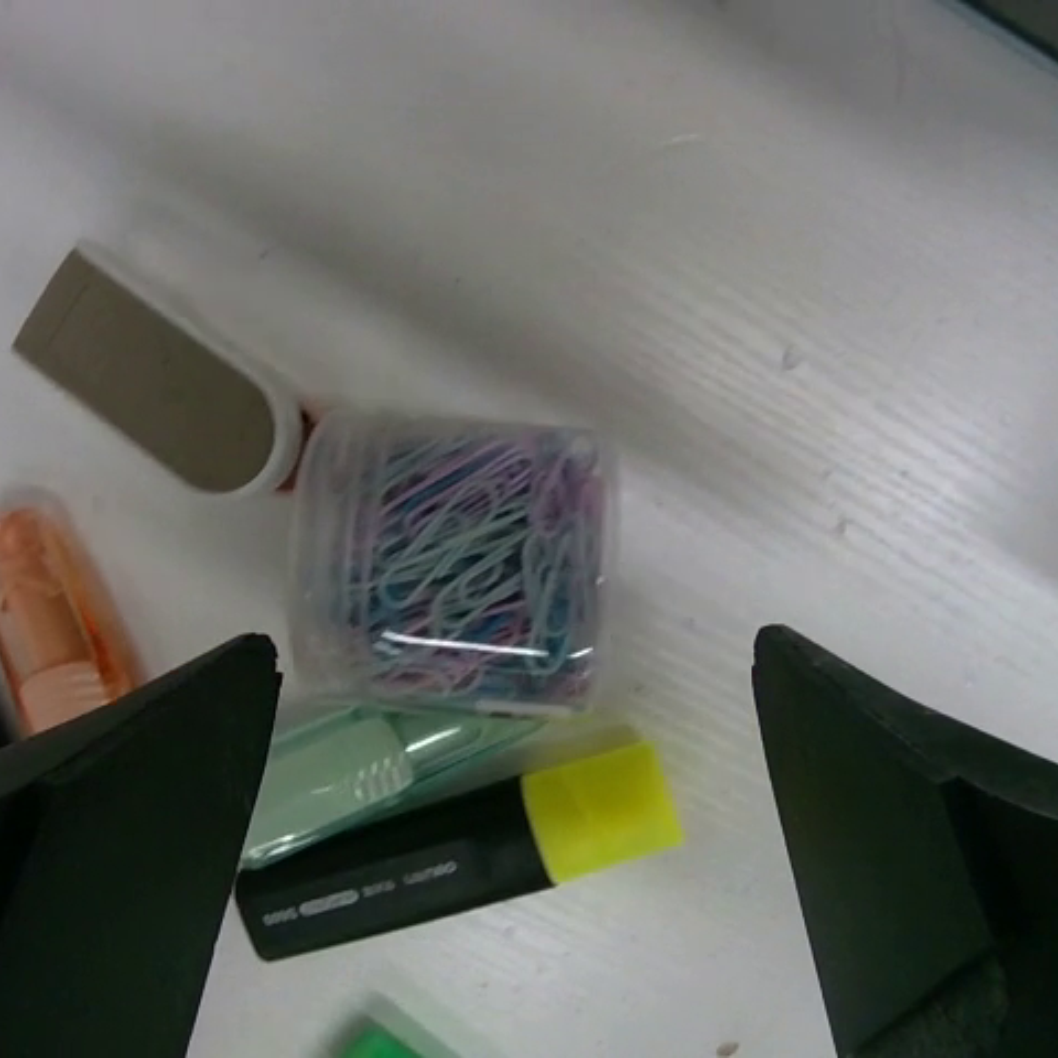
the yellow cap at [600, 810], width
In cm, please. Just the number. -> 3.2
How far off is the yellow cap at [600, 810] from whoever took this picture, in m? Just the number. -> 0.196
